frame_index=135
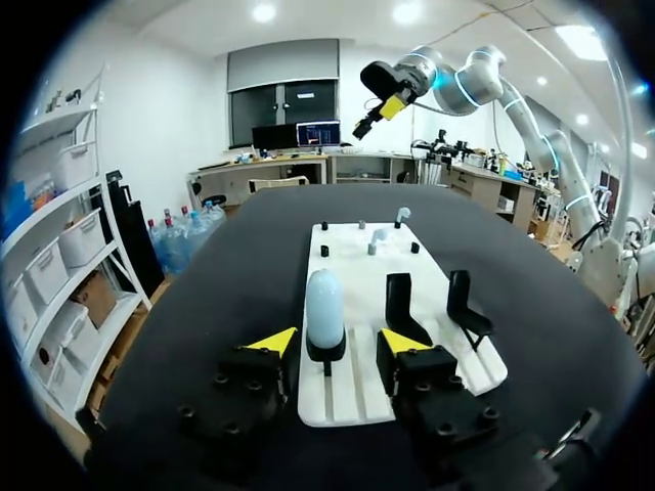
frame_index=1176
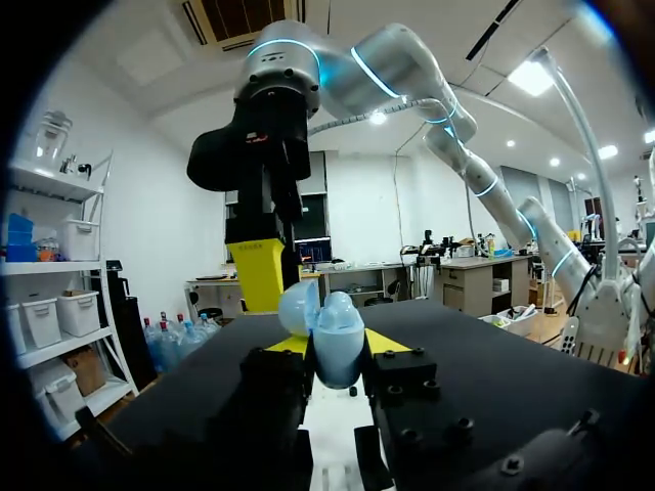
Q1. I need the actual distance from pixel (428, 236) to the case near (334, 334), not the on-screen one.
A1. 229.5 centimeters

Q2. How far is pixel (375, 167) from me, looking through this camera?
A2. 298.9 centimeters

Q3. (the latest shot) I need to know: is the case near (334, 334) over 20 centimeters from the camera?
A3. nope

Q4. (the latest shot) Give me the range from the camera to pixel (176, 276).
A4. 196.2 centimeters

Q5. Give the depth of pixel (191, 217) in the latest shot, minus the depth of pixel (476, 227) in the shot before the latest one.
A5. 199.1 centimeters

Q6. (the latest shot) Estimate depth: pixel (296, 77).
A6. 15.2 centimeters

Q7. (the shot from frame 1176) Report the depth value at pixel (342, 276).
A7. 272.7 centimeters

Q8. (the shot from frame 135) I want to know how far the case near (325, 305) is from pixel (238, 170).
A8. 287.9 centimeters

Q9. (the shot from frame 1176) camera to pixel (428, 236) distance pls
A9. 215.6 centimeters

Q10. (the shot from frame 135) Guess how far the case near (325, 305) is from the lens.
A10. 12.5 centimeters

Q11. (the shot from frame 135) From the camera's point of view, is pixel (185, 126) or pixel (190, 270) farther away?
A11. pixel (185, 126)

